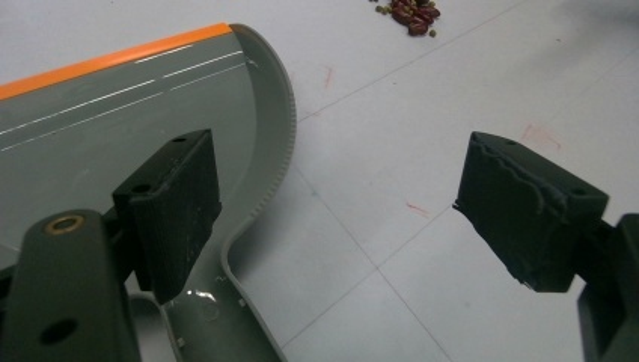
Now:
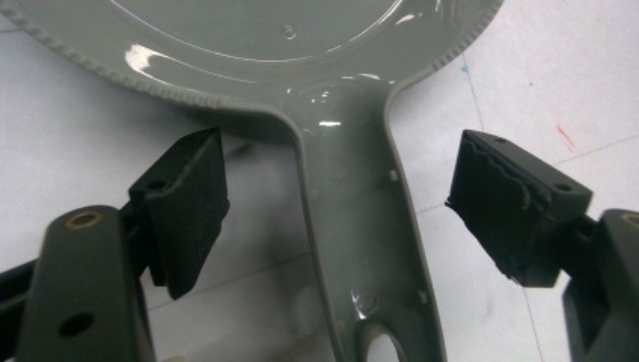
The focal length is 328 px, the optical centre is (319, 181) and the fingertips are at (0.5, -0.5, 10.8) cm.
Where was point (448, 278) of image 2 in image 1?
out of view
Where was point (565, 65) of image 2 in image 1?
[392, 159]
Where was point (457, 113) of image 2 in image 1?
[320, 227]
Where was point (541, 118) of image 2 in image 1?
[390, 203]
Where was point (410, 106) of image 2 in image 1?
[280, 237]
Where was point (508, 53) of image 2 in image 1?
[343, 169]
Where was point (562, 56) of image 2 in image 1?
[386, 154]
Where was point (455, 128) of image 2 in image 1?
[323, 239]
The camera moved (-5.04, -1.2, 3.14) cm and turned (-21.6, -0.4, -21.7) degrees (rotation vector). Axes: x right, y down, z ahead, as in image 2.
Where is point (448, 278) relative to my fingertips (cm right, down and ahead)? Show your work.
Match in image 1: out of view, so can't triangulate
Estimated depth ≈ 12.8 cm
Right of the camera = (x - centre x) · depth / focal length = (448 - 319) · 12.8 / 328 = 5.0 cm
Down from the camera = (y - centre y) · depth / focal length = (278 - 181) · 12.8 / 328 = 3.8 cm
From the fingertips = (right, down, depth) - fingertips = (5.0, 3.8, 12.8) - (0.5, -0.5, 10.8) = (4.5, 4.3, 2.0) cm
Between the fingers? no
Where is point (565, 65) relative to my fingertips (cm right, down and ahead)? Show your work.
Match in image 1: (392, 159)
Lens distortion: small
With the camera's turn undone = (392, 159) rotated by (21.6, 0.4, 21.7) degrees = (429, 62)
Parallax in x = 429 - 565 = -136 px
Pixels from centre = 429 - 319 = 110 px
Depth = (focal length · move right - pixels from centre · move ahead) / parallax = (328 · (-5.04) - 110 · 3.14) / (-136) = (-1653.12 - 345.4) / (-136) = -1998.52 / (-136) = 14.7 cm
Right of the camera ≈ 11.2 cm
Down from the camera ≈ -5.2 cm
From the fingertips = (right, down, depth) - fingertips = (11.2, -5.2, 14.7) - (0.5, -0.5, 10.8) = (10.7, -4.7, 3.9) cm
Between the fingers? no
